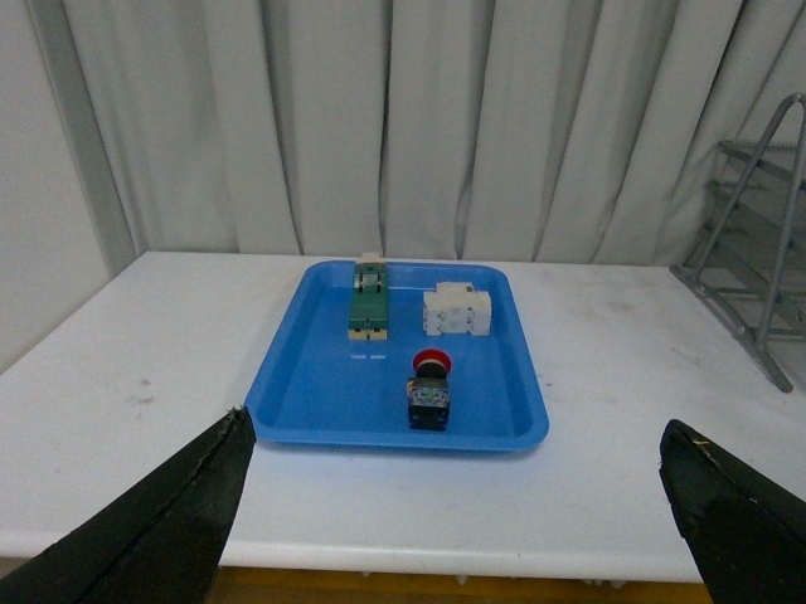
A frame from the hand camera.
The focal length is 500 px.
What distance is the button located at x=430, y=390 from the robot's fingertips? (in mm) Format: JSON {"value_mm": 350}
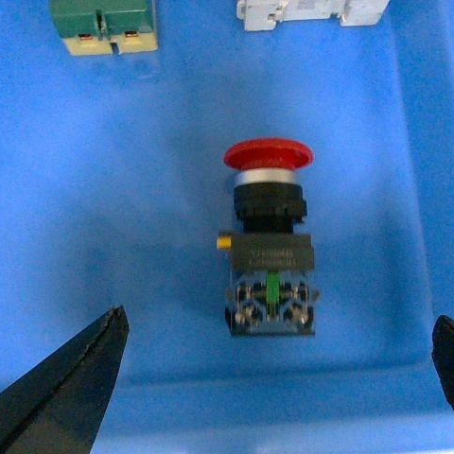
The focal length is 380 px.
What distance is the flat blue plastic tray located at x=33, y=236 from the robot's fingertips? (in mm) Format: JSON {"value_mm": 131}
